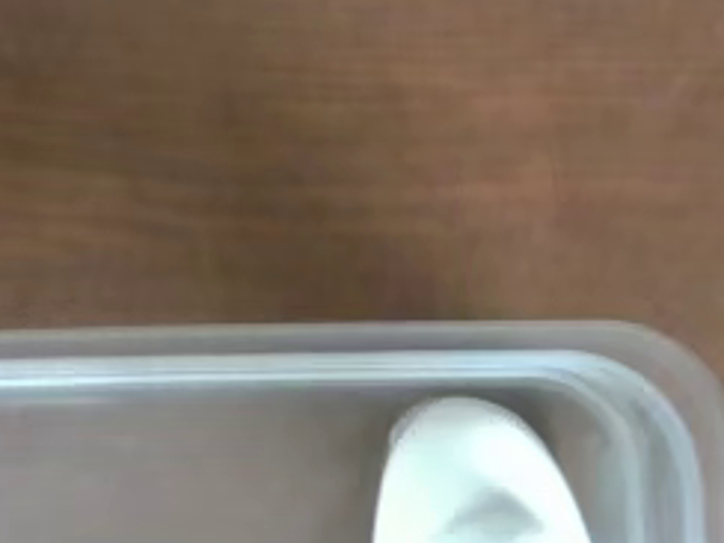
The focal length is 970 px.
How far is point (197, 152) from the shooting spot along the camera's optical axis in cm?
24.8

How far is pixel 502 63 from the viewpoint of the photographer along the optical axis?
0.801ft

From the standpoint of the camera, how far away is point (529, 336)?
23.6 centimetres

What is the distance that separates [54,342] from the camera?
0.246 metres

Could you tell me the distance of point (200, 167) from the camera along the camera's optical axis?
0.248m

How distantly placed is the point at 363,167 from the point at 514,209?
0.130ft

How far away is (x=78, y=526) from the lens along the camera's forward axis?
240 millimetres

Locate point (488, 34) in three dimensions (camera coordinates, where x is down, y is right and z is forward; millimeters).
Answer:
(-61, 33, 245)

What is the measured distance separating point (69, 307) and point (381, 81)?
96 millimetres

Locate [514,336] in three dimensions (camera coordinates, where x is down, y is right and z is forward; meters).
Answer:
(0.016, 0.038, 0.237)

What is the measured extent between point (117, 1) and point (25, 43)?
0.026m

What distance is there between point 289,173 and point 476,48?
57mm

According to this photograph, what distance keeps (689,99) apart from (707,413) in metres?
0.080

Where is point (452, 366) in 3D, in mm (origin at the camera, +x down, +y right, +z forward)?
(22, 22, 227)

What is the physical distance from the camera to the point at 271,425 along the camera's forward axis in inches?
9.42

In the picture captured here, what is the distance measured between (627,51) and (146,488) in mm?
162

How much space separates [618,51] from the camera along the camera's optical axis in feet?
0.794

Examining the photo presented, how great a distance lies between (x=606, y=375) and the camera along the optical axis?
0.449 feet
